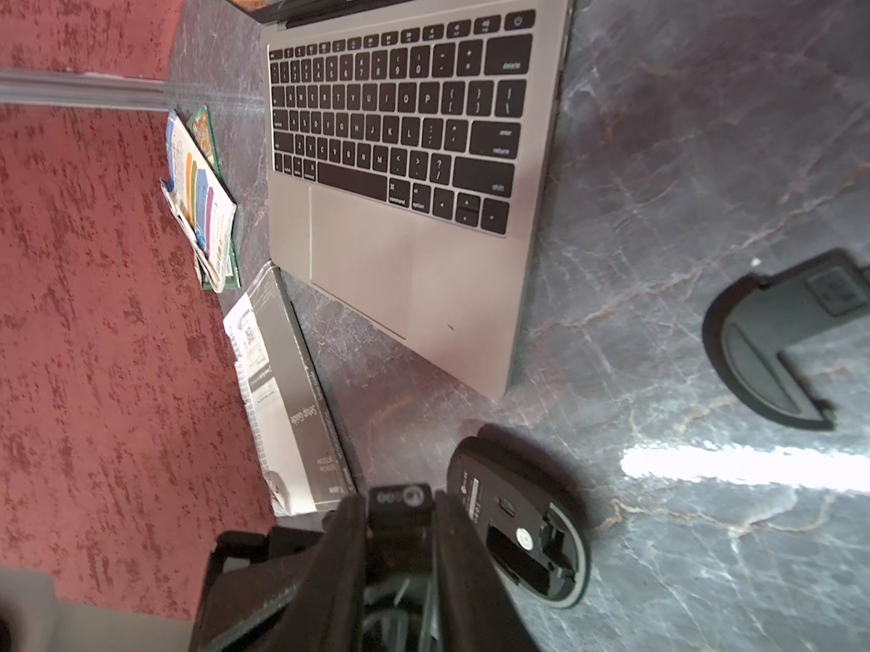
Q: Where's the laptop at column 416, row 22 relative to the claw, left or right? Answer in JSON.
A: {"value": "right"}
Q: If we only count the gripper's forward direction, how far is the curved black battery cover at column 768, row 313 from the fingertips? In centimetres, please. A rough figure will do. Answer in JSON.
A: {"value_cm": 7}
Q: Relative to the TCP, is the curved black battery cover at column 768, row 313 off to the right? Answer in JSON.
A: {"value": true}
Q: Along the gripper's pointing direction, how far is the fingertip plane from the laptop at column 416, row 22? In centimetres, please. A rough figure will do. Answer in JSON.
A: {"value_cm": 22}
